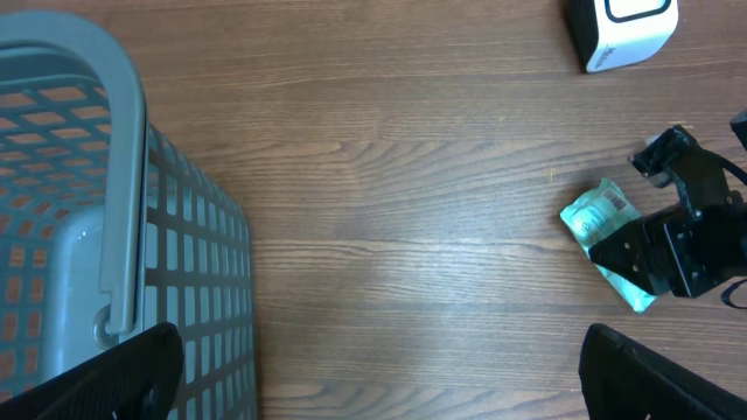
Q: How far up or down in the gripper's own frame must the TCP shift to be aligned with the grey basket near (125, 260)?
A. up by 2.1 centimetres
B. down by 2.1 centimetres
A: B
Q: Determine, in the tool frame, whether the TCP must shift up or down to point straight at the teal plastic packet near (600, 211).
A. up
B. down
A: B
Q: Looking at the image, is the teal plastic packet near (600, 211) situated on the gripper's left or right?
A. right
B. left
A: A
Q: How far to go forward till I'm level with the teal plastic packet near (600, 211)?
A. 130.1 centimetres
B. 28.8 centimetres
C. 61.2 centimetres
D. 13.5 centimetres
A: B
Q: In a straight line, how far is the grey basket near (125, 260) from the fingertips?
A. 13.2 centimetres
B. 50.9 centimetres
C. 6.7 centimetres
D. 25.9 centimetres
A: A
